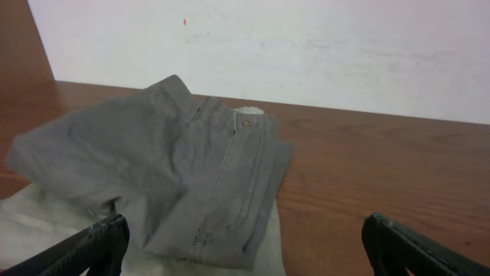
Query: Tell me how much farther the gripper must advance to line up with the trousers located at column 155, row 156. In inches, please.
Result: 8.0 in
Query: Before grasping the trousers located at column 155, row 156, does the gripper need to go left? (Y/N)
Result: Y
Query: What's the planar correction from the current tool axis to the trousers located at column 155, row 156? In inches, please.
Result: 4.5 in to the left, 3.4 in down
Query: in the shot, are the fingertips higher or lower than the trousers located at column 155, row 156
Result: lower
